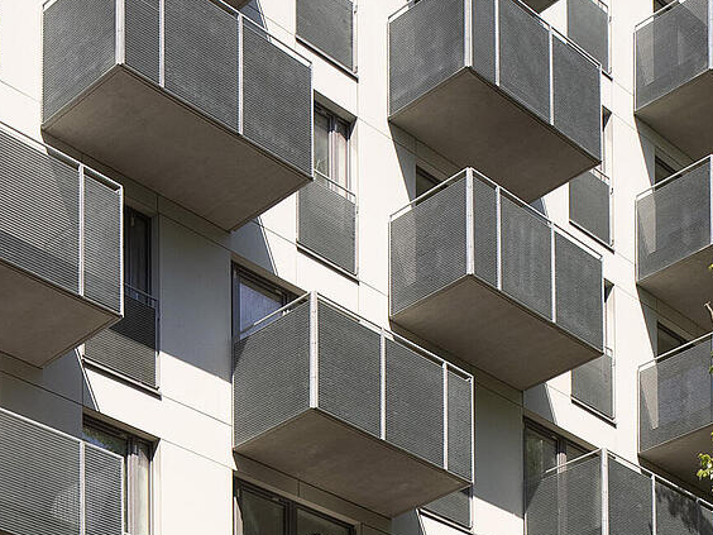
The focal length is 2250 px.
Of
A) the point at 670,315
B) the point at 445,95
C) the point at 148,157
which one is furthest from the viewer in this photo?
the point at 670,315

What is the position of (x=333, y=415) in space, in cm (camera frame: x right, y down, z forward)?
(-24, 152, 2324)

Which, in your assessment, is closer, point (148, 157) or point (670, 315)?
point (148, 157)

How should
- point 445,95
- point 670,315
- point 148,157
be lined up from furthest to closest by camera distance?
point 670,315 > point 445,95 > point 148,157

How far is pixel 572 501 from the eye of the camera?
27116 mm

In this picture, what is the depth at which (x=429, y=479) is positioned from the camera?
24.9 meters

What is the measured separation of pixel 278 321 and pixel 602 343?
6.14 metres

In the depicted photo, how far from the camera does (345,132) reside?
2727cm

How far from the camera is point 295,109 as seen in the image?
2408 cm

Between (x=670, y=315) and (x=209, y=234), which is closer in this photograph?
(x=209, y=234)

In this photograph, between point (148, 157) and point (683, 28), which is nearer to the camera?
point (148, 157)

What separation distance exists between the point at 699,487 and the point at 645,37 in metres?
7.00

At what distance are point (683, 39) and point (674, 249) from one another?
348cm

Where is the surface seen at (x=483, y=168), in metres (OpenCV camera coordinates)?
(1.61, -1.25, 28.67)

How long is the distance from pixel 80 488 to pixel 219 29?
5.61 meters

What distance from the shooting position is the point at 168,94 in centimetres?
2225

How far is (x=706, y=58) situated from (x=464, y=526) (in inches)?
373

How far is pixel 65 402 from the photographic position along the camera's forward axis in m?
21.8

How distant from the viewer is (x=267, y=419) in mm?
23495

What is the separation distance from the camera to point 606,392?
30.4 metres

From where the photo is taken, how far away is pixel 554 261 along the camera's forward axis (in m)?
27.4

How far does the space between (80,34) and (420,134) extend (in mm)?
6750

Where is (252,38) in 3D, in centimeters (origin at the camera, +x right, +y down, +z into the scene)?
(-110, -240, 2358)
